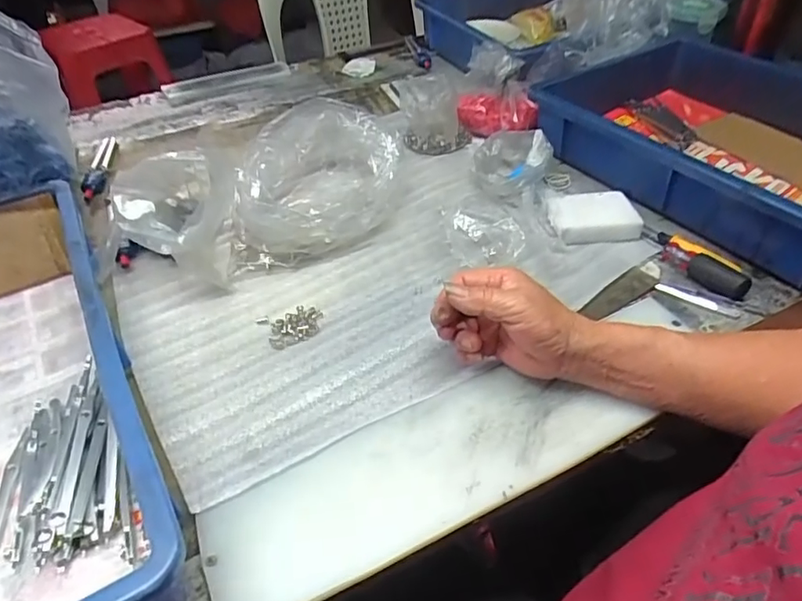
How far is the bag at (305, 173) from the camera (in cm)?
57.7
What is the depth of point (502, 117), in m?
0.688
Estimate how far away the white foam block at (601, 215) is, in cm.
55.1
